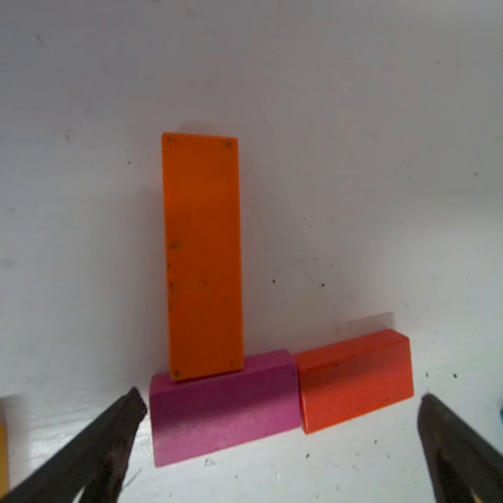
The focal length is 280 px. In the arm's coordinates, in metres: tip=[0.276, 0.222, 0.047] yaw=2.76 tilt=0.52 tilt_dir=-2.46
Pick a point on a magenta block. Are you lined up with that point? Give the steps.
Magenta block: pixel (223, 405)
Where the gripper would land: (257, 376)
Gap right in the picture ~ -0.013 m
Gap up in the picture ~ -0.010 m
Picture right, in the arm's axes = (cos(yaw), sin(yaw)) = (cos(2.76), sin(2.76)) = (-0.928, 0.372)
Picture up, in the arm's axes = (-sin(yaw), cos(yaw)) = (-0.372, -0.928)
Move = gap right * picture right + gap up * picture up = -0.013 * (-0.928, 0.372) + (-0.010) * (-0.372, -0.928) = (0.016, 0.004) m
Target = tip + move = (0.276, 0.222) + (0.016, 0.004) = (0.292, 0.226) m
Distance to move = sqrt(0.016**2 + 0.004**2) = 0.016 m
Lined up (within 0.02 m)? 0.016 < 0.02, so yes
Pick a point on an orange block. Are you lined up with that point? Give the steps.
Orange block: pixel (204, 256)
Where the gripper would land: (257, 376)
Gap right in the picture ~ -0.022 m
Gap up in the picture ~ 0.048 m
Picture right, in the arm's axes = (cos(yaw), sin(yaw)) = (cos(2.76), sin(2.76)) = (-0.928, 0.372)
Picture up, in the arm's axes = (-sin(yaw), cos(yaw)) = (-0.372, -0.928)
Move = gap right * picture right + gap up * picture up = -0.022 * (-0.928, 0.372) + 0.048 * (-0.372, -0.928) = (0.003, -0.053) m
Target = tip + move = (0.276, 0.222) + (0.003, -0.053) = (0.279, 0.169) m
Distance to move = sqrt(0.003**2 + (-0.053)**2) = 0.053 m
Lined up (within 0.02 m)? 0.053 >= 0.02, so no
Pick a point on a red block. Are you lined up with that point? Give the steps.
Red block: pixel (353, 378)
Where the gripper would land: (257, 376)
Gap right in the picture ~ 0.046 m
Gap up in the picture ~ -0.005 m
Picture right, in the arm's axes = (cos(yaw), sin(yaw)) = (cos(2.76), sin(2.76)) = (-0.928, 0.372)
Picture up, in the arm's axes = (-sin(yaw), cos(yaw)) = (-0.372, -0.928)
Move = gap right * picture right + gap up * picture up = 0.046 * (-0.928, 0.372) + (-0.005) * (-0.372, -0.928) = (-0.041, 0.022) m
Target = tip + move = (0.276, 0.222) + (-0.041, 0.022) = (0.235, 0.244) m
Distance to move = sqrt((-0.041)**2 + 0.022**2) = 0.047 m
Lined up (within 0.02 m)? 0.047 >= 0.02, so no
